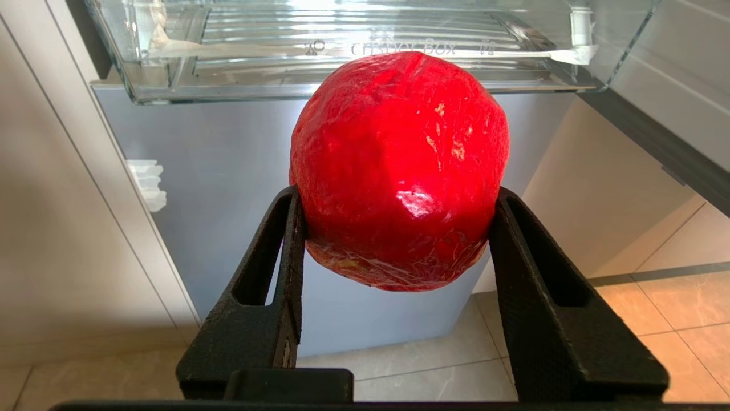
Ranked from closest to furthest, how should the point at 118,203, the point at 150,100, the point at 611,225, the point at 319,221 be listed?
the point at 319,221
the point at 150,100
the point at 118,203
the point at 611,225

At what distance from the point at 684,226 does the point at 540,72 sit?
2.681 ft

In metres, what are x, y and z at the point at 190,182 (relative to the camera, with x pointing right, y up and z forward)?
(-0.233, 0.032, 0.491)

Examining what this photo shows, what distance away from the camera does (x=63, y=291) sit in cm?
73.3

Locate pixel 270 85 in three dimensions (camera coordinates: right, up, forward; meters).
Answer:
(-0.107, 0.139, 0.419)

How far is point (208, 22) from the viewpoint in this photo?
439 millimetres

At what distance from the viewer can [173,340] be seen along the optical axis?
0.949 m

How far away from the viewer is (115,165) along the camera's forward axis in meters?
0.549

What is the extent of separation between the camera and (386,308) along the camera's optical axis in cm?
83.9

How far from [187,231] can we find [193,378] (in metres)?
0.540

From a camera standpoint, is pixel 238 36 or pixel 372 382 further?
pixel 372 382

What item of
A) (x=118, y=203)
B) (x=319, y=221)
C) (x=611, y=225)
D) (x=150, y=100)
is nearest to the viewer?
(x=319, y=221)

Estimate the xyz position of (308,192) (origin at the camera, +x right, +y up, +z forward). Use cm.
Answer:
(-1.7, 0.5, 11.3)

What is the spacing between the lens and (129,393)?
870mm

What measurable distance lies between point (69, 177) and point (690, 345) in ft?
5.341

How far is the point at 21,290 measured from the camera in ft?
2.320

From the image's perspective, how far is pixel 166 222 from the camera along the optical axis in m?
0.534

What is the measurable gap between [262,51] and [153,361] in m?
0.862

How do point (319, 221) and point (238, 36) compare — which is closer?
point (319, 221)

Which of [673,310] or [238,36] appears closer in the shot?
[238,36]

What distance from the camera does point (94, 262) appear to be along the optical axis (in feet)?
2.255

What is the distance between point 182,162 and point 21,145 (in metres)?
0.243

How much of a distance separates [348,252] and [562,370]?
2.48 inches
